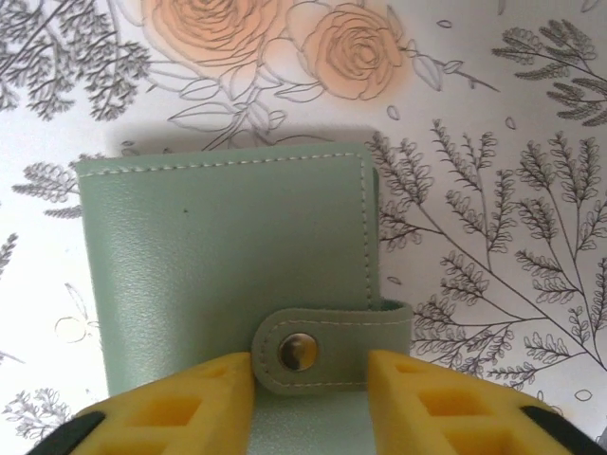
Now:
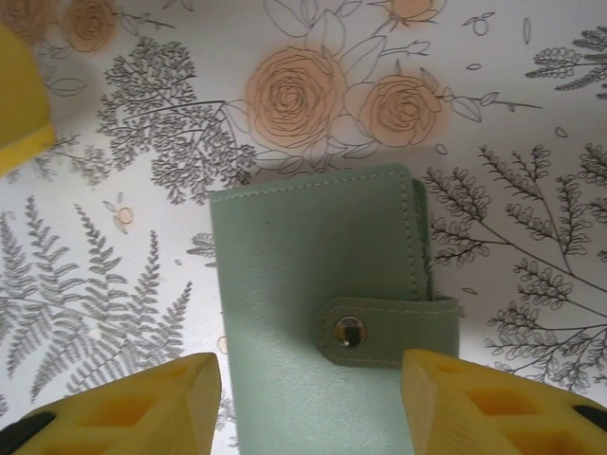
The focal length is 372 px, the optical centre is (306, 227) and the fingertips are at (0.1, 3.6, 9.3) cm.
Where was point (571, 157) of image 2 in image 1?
[513, 152]
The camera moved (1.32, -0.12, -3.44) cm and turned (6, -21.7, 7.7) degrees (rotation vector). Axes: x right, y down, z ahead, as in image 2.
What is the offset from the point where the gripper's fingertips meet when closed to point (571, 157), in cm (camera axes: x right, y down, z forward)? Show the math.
Match in image 1: (513, 152)
Lens distortion: small
Without the rotation = (513, 152) rotated by (-6, 21.7, -7.7) degrees = (736, 125)
Shift in x = 736 - 571 = 165 px
Pixels from centre = 736 - 306 = 430 px
Depth = (focal length × move right - pixels from centre × move ahead) / shift = (372 × 1.32 - 430 × (-3.44)) / 165 = (491.04 - (-1479.2)) / 165 = 1970.24 / 165 = 11.9 cm
Right of the camera = (x - centre x) × depth / focal length = (571 - 306) × 11.9 / 372 = 8.5 cm
Down from the camera = (y - centre y) × depth / focal length = (157 - 227) × 11.9 / 372 = -2.2 cm
From the fingertips = (right, down, depth) - fingertips = (8.5, -2.2, 11.9) - (0.1, 3.6, 9.3) = (8.4, -5.8, 2.6) cm
Is that point where the fingertips would close? no
